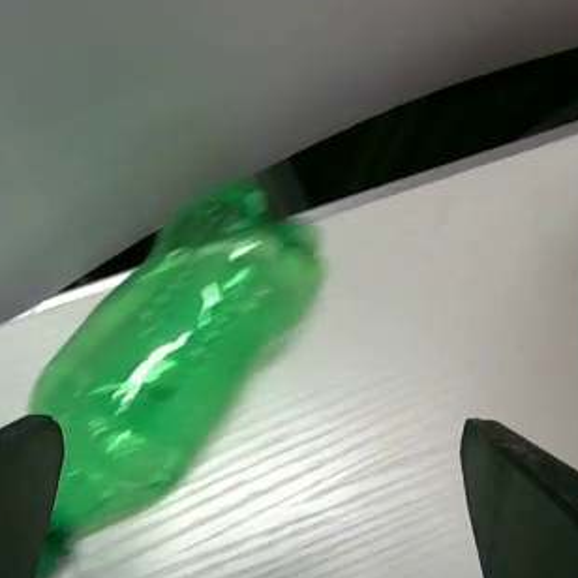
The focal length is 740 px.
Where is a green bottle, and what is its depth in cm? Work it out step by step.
Location: (137, 391)
Edges: (81, 325), (210, 434)
Size in the image = sqrt((210 - 81)**2 + (434 - 325)**2) = 169 px
True size ~ 6.2 cm
Depth = focal length * true size / size in the image = 740 * 6.2 / 169 = 27.1 cm
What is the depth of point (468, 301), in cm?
32.1
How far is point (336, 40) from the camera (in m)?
0.270
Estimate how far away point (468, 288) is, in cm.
32.3
